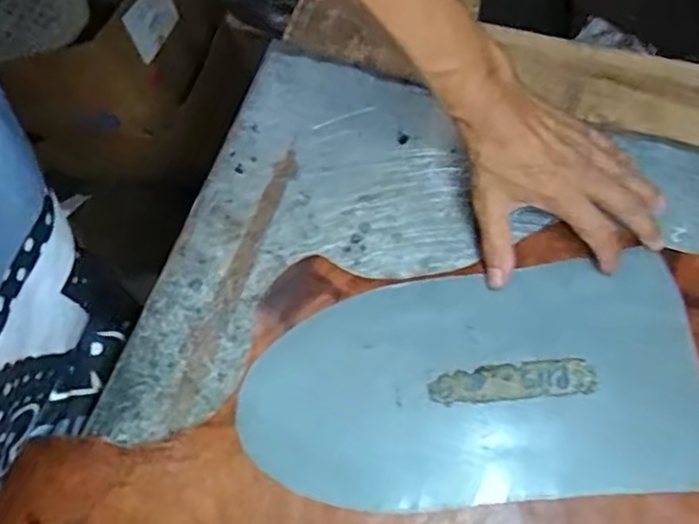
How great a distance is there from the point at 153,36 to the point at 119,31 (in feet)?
0.24

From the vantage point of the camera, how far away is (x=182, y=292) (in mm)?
469

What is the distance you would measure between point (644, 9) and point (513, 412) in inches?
51.18

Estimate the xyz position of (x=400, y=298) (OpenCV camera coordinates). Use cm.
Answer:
(3.6, 2.6, 46.1)

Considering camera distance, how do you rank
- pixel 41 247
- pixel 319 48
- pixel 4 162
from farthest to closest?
pixel 319 48 > pixel 41 247 > pixel 4 162

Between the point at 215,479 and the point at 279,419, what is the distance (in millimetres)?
54

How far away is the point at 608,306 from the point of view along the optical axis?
1.480ft

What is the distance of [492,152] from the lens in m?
0.44

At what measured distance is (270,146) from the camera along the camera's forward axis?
523 mm

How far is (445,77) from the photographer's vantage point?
0.40m

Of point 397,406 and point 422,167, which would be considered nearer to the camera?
point 397,406

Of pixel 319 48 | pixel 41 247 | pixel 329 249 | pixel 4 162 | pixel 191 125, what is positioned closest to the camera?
pixel 4 162

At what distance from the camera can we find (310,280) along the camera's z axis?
47.0cm

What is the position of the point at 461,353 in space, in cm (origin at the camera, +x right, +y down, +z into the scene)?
(7.7, 6.3, 44.0)

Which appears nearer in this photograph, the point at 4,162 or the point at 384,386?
the point at 4,162

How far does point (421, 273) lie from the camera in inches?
18.59

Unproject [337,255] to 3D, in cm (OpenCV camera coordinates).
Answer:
(-0.9, -0.5, 48.1)

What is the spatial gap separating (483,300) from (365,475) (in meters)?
0.14

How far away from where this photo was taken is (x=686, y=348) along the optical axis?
43.7cm

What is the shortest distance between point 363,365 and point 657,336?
20.3 cm

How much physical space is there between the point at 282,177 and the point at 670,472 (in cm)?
34.0

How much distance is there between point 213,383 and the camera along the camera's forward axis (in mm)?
442

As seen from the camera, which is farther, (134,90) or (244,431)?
(134,90)
